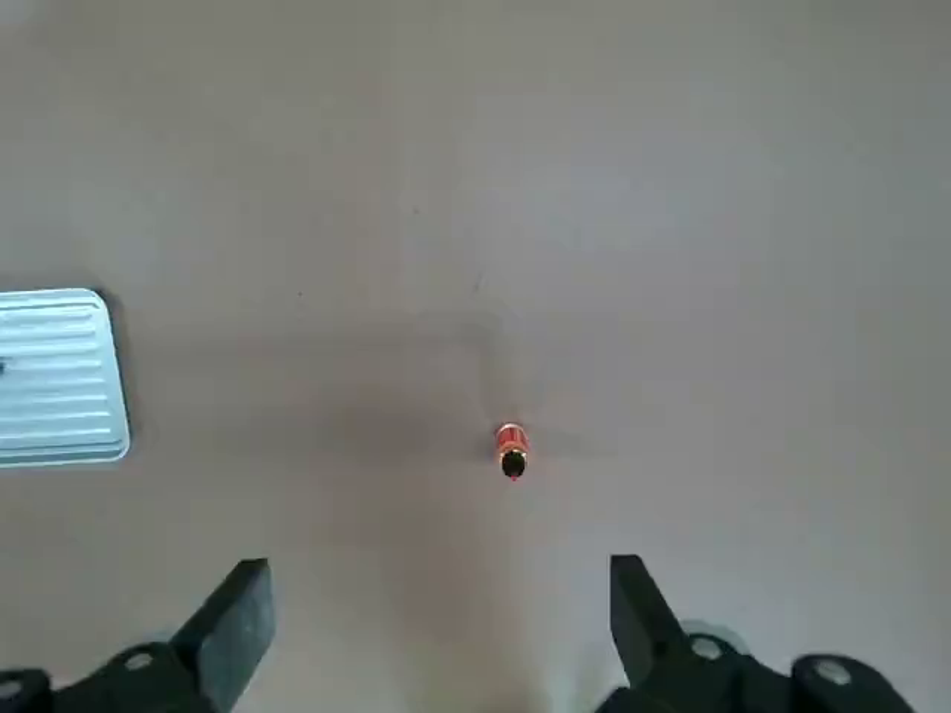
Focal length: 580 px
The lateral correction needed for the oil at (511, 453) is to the right.
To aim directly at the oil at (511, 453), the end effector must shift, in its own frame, down.
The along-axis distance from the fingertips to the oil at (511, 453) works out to 0.416 meters.
